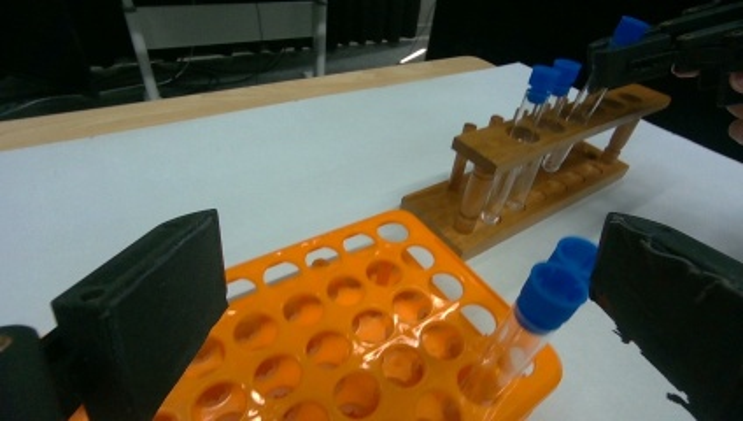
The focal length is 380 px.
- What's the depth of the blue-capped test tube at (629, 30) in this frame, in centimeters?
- 23.5 cm from the camera.
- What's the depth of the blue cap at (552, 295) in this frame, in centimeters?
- 10.8 cm from the camera.
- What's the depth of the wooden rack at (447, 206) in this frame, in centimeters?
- 29.3 cm from the camera.
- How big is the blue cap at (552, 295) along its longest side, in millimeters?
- About 22 mm.
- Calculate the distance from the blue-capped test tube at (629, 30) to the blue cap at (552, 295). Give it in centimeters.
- Around 21.6 cm, point to point.
